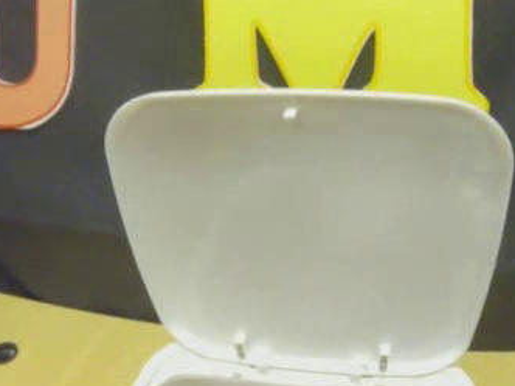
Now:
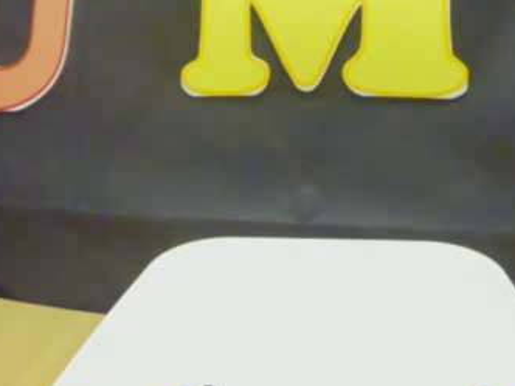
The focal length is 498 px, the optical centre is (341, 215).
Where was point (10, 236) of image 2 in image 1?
[35, 245]
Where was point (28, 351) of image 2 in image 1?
[59, 357]
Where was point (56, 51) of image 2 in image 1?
[63, 69]
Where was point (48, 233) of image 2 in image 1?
[72, 245]
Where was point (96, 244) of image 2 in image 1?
[119, 261]
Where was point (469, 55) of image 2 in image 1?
[491, 87]
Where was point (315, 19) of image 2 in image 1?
[325, 44]
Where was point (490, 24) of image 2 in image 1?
out of view
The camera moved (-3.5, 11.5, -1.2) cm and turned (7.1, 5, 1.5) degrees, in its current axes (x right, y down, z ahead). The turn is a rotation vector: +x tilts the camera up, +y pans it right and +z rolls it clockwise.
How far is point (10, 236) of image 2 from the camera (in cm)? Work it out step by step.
Same point in image 1: (35, 245)
Lens distortion: too large to triangulate
Depth ≈ 64.6 cm
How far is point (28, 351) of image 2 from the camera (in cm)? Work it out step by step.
Same point in image 1: (59, 357)
Lens distortion: too large to triangulate
Depth ≈ 54.6 cm
